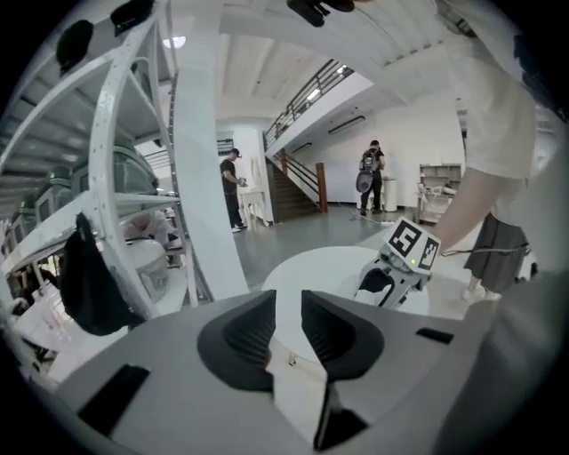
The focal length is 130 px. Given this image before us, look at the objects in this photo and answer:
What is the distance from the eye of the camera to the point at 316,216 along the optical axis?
2642mm

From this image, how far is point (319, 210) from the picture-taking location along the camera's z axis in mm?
3119

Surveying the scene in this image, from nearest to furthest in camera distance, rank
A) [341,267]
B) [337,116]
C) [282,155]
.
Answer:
[341,267]
[337,116]
[282,155]

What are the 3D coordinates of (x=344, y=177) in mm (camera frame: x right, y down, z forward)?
(1530, -1321, 3129)

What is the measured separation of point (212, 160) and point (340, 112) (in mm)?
2900

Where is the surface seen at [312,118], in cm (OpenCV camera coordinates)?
(57.1, -224.9, 224.6)

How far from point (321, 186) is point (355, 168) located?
1009mm

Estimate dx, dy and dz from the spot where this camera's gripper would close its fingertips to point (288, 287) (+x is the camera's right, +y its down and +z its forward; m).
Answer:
(0.005, 0.138, 0.309)

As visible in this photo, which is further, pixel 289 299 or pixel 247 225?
pixel 247 225

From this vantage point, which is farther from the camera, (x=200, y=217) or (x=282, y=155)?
(x=282, y=155)

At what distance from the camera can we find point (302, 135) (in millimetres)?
2902

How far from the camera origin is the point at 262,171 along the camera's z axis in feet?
7.272

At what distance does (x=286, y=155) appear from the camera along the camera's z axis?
353.2 centimetres

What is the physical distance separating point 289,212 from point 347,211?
124.7cm

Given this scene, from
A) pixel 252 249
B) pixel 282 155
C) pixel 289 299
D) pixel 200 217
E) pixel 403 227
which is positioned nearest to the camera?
pixel 403 227

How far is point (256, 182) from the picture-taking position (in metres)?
2.470

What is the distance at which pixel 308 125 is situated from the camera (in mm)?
2417

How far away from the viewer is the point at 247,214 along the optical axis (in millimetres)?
2590

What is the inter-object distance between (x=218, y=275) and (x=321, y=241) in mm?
1235

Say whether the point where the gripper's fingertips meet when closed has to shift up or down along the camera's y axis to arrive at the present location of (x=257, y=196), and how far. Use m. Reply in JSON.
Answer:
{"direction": "up", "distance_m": 0.621}

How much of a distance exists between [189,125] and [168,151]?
0.158 m

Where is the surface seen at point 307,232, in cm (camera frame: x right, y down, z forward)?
(33.3, 4.9, 194.4)

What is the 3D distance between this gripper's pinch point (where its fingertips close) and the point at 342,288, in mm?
346

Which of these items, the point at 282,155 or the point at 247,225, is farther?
the point at 282,155

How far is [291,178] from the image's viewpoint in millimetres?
3736

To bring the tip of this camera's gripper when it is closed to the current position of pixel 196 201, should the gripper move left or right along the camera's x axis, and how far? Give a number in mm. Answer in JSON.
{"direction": "left", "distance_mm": 413}

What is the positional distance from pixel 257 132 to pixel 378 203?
2.672 metres
